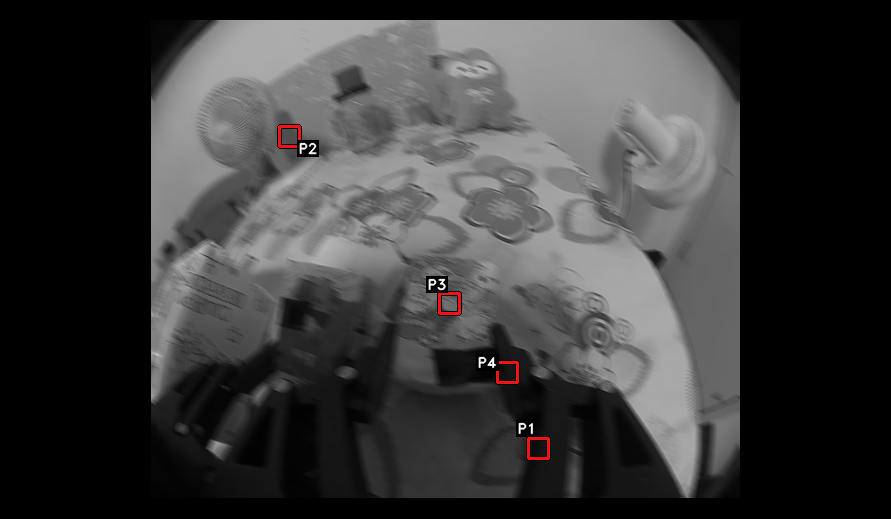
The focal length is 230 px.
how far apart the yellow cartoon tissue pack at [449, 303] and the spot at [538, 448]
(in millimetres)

81 millimetres

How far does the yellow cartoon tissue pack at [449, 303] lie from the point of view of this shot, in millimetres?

114 millimetres

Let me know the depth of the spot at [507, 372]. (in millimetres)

81 millimetres

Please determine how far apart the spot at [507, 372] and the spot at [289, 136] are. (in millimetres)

720 millimetres

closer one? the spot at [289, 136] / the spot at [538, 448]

the spot at [538, 448]

